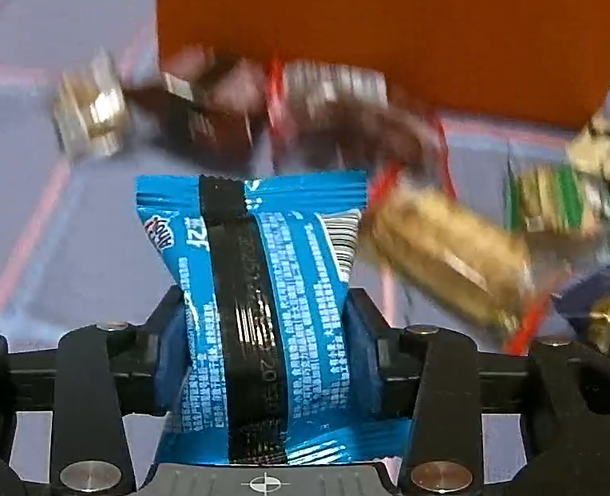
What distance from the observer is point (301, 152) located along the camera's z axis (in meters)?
0.305

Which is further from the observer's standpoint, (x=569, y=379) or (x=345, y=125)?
(x=345, y=125)

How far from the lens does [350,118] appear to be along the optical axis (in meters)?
0.295

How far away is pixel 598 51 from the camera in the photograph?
0.317 metres

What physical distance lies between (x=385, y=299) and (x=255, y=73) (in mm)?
146

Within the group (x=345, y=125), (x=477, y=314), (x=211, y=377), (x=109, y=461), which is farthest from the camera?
(x=345, y=125)

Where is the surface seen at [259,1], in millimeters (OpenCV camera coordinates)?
(-25, -135, 306)

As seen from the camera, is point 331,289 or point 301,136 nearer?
point 331,289

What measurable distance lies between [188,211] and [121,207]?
5.18 inches

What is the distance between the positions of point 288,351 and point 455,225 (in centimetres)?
14.1

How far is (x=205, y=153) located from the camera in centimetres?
30.7

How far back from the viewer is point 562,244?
0.274 m

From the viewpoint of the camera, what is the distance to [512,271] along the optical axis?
0.243 m

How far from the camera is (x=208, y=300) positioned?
14.2cm

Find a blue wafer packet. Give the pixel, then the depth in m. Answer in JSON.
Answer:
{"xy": [260, 295], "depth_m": 0.145}

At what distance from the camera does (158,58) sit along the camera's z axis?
1.110ft

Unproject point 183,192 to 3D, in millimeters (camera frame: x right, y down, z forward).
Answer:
(-33, -15, 161)

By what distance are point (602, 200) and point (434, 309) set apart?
0.115 m
